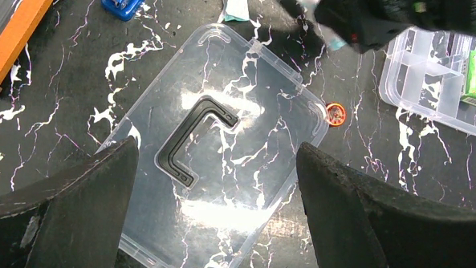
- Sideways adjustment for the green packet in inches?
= right: 11.1
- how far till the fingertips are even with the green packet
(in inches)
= 6.3
